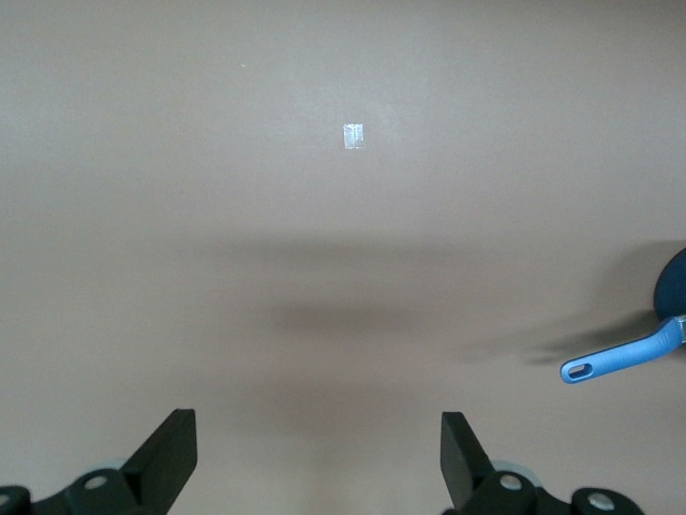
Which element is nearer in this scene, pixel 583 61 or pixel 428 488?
pixel 583 61

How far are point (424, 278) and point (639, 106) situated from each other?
338 millimetres

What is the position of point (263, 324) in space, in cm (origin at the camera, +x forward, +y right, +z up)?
(58.0, -11.6, -8.7)

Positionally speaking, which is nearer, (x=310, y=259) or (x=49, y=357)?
(x=310, y=259)

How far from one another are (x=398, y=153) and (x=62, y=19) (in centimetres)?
43.5

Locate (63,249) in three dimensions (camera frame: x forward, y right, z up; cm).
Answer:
(55.9, -38.4, 1.7)

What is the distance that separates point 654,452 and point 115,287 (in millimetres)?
820

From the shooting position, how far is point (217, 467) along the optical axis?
63.3 centimetres

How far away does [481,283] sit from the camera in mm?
563

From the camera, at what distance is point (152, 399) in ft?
1.997

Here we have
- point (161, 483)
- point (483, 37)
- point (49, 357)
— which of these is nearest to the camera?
point (161, 483)

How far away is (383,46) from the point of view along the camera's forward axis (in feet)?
1.634

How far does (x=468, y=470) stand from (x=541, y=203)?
0.496 m

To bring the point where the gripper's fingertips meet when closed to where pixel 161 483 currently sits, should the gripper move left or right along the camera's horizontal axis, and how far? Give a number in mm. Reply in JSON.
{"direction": "left", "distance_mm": 45}

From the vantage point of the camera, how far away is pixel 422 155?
1.726 feet

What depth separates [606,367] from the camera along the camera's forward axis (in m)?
0.486

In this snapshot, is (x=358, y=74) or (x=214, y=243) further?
(x=214, y=243)

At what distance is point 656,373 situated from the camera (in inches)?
23.21

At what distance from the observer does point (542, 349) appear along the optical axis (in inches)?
22.96

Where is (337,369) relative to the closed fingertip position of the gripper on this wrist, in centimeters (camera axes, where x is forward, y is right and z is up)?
(42.9, -0.3, -9.1)

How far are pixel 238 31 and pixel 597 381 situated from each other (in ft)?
2.206

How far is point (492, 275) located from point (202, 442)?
0.491 metres

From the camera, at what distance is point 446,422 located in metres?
0.143

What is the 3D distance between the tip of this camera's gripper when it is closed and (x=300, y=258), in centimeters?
40.2

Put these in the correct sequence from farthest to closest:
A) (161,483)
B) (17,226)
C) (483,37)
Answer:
(17,226) → (483,37) → (161,483)

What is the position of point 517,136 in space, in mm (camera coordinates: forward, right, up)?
(519, 215, 157)

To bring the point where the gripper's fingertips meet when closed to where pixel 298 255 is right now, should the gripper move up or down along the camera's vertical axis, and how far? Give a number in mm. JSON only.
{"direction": "up", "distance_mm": 71}
